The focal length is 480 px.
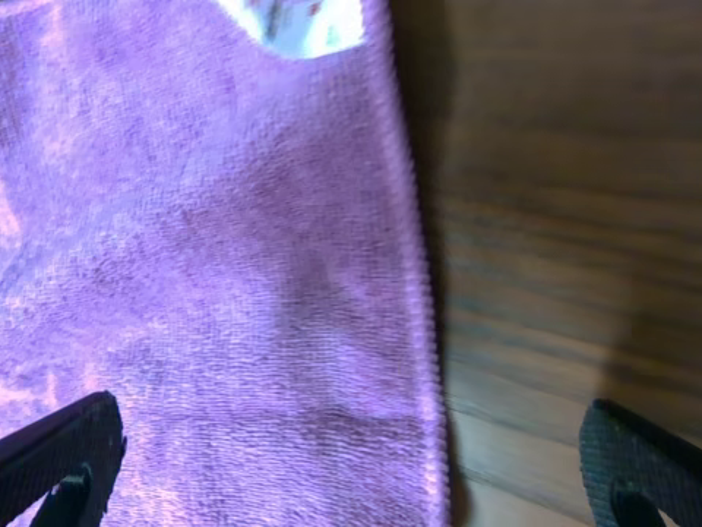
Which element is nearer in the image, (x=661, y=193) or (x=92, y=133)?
(x=661, y=193)

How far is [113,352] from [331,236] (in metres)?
0.083

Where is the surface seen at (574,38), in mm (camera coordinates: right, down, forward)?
(44, -44, 93)

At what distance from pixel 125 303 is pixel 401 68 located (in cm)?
10.2

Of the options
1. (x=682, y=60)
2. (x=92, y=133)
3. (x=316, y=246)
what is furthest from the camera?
(x=92, y=133)

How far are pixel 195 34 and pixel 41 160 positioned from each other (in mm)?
69

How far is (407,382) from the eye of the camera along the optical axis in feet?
0.364

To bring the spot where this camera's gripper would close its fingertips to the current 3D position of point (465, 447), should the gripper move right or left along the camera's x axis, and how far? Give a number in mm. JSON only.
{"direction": "right", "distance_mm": 29}

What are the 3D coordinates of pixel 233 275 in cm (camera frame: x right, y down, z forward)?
(-3.0, 0.3, 12.1)

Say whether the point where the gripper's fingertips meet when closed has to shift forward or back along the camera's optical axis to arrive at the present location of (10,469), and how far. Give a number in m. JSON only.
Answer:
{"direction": "back", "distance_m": 0.029}

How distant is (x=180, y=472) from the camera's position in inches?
5.45

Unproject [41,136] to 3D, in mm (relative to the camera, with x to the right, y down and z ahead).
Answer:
(-96, -39, 146)

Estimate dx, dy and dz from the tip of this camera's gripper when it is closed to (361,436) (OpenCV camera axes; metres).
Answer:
(0.004, 0.008, 0.021)

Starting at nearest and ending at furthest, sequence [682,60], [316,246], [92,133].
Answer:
[682,60] → [316,246] → [92,133]

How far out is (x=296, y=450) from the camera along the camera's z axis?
123 millimetres

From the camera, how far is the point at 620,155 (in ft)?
0.305

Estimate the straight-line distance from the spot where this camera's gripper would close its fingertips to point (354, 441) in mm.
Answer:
24

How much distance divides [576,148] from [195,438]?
12.2 cm

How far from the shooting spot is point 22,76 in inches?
5.68

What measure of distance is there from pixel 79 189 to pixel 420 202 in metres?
0.104

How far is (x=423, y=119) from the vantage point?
10.6cm

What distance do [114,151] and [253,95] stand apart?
0.050 metres

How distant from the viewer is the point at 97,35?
13.1cm

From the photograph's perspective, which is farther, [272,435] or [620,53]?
[272,435]

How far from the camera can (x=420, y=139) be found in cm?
10.7

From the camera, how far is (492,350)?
4.27 inches

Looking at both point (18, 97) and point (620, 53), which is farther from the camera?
point (18, 97)
